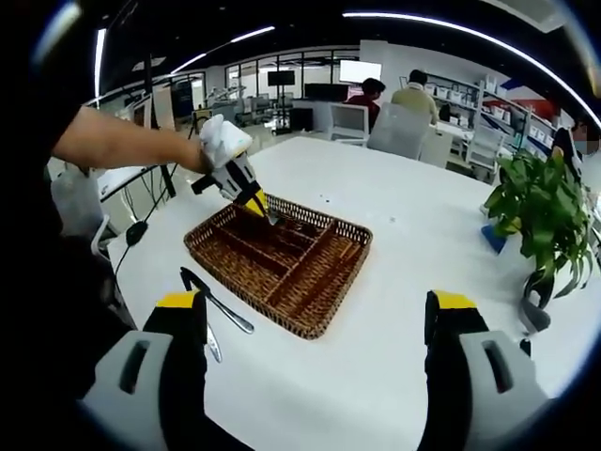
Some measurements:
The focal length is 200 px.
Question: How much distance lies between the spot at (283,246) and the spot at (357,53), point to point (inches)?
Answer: 224.3 inches.

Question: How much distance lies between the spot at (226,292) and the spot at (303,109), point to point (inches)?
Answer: 172.1 inches.

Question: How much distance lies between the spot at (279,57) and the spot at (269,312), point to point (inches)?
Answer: 255.2 inches.

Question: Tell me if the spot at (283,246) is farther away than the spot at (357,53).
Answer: No.

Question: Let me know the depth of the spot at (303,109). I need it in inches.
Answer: 157.0 inches.

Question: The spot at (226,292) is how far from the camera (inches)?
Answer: 13.5 inches.

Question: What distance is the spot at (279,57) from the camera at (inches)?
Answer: 181.1 inches.

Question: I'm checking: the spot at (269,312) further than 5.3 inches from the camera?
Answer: Yes.

